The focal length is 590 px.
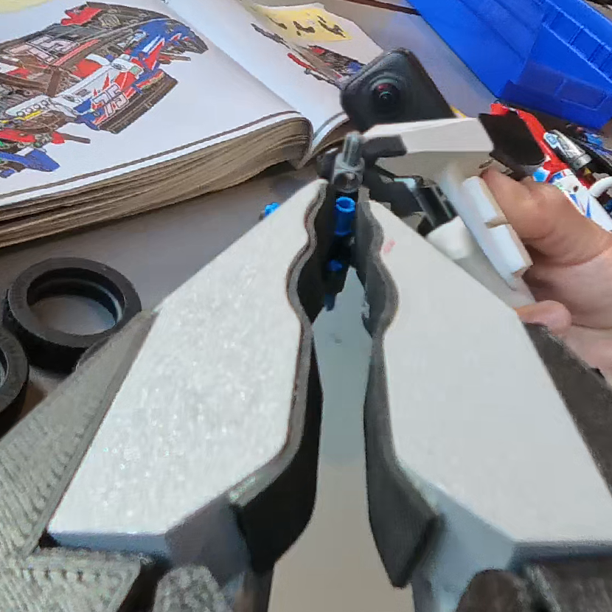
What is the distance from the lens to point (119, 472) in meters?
0.075

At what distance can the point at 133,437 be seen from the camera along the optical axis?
7.9 centimetres

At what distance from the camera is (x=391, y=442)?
0.248ft

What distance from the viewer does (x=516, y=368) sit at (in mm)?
85

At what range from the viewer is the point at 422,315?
95mm

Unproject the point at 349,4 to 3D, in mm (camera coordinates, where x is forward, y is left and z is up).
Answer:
(644, -51, 345)

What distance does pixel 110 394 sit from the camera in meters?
0.085

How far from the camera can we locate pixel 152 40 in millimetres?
316

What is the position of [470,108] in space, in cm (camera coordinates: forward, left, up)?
(57.1, -16.7, 20.3)

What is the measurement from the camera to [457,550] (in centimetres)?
6.9

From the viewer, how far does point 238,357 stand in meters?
0.090
